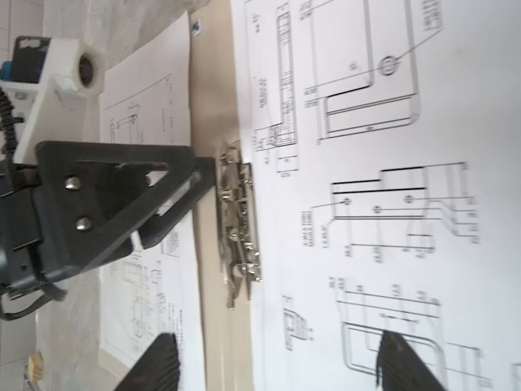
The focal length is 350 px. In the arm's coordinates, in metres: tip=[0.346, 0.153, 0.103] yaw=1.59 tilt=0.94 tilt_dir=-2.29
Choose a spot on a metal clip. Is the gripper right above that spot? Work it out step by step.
Metal clip: at (237, 245)
Spot straight below the gripper: (416, 282)
Offset right in the picture ≈ -0.124 m
Offset up in the picture ≈ 0.003 m
Picture right, in the arm's axes = (cos(yaw), sin(yaw)) = (cos(1.59), sin(1.59)) = (-0.019, 1.000)
Picture up, in the arm's axes = (-sin(yaw), cos(yaw)) = (-1.000, -0.019)
Move = offset right × picture right + offset up × picture up = -0.124 × (-0.019, 1.000) + 0.003 × (-1.000, -0.019) = (-0.001, -0.124) m
New position = tip + move = (0.346, 0.153) + (-0.001, -0.124) = (0.345, 0.029) m
Length of the move = √((-0.001)² + (-0.124)²) = 0.124 m
Lined up (within 0.02 m)? 0.124 ≥ 0.02, so no
